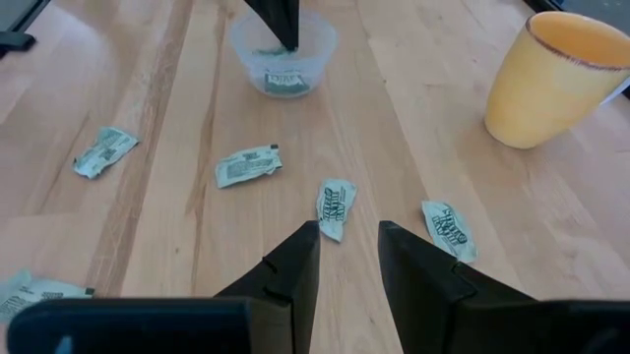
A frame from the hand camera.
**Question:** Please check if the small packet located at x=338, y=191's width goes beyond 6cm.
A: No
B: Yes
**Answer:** A: No

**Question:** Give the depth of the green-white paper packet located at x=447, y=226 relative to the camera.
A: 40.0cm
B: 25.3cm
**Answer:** B: 25.3cm

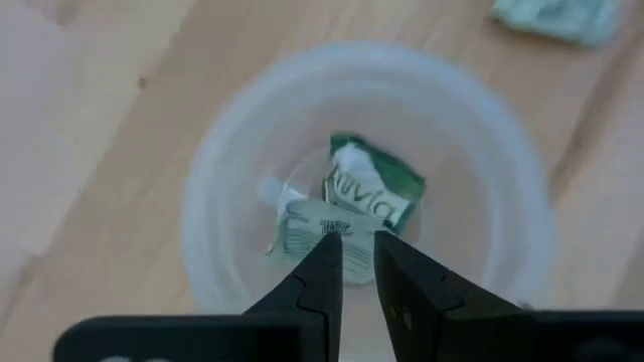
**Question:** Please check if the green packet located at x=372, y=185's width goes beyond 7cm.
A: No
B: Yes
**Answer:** A: No

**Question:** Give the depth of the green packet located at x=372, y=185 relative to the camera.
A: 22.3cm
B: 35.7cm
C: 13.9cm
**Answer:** C: 13.9cm

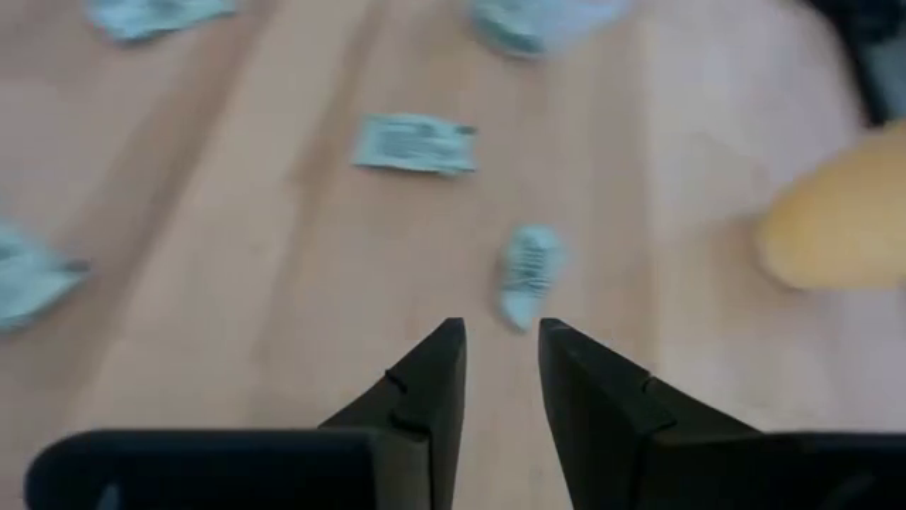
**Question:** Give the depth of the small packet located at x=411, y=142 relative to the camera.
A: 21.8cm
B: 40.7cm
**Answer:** A: 21.8cm

